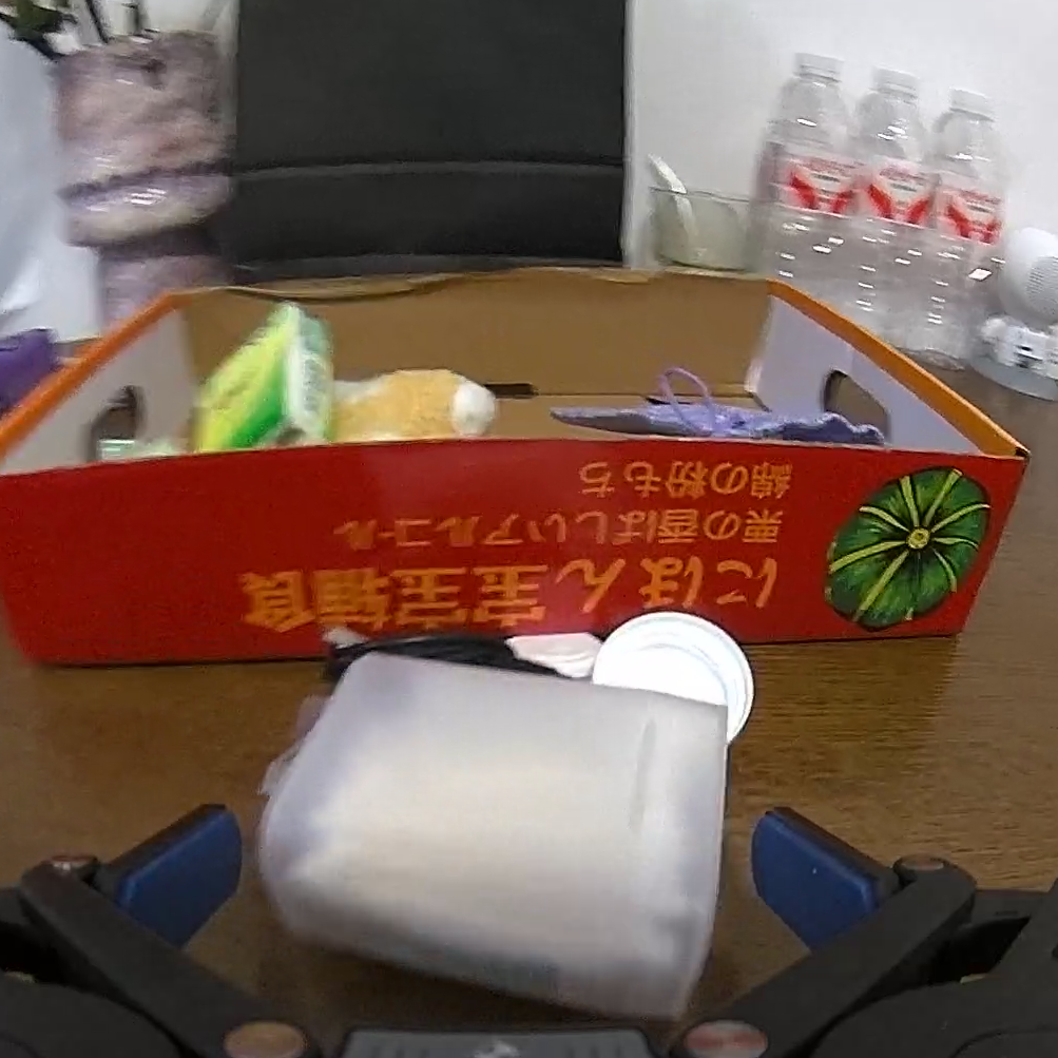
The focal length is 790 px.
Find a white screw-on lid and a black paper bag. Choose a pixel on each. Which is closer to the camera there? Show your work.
White screw-on lid: at (668, 650), depth ~ 19.8 cm
Black paper bag: at (428, 112), depth ~ 40.1 cm
Depths: 19.8 < 40.1
Closer: white screw-on lid
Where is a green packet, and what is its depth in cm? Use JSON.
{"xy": [270, 392], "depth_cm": 22.3}
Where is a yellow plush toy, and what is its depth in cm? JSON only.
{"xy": [392, 407], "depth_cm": 24.6}
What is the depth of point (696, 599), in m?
0.224
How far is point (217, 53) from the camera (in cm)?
41.5
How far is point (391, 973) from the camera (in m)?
0.152
